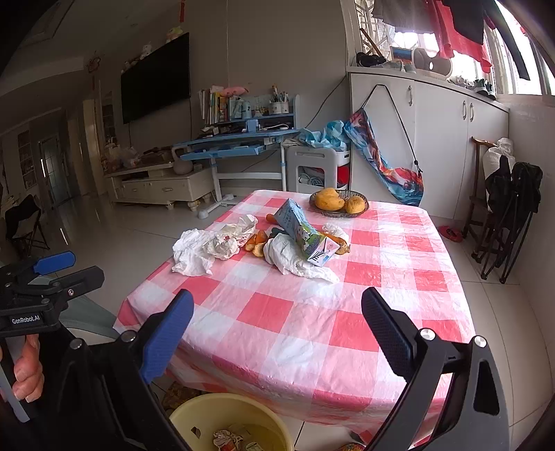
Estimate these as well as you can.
depth from camera for the surface at (375,242)
=> 371 mm.
what depth is the surface at (219,156) at
=> 1148 mm.
How far off is the surface at (219,156) from the surface at (283,352)?
=> 1158 mm.
Check the photo: how much farther is the surface at (441,143) than the surface at (372,317)?
=> 840 mm.
What depth would a depth sensor at the camera report for the surface at (283,352)?
=> 198 mm.
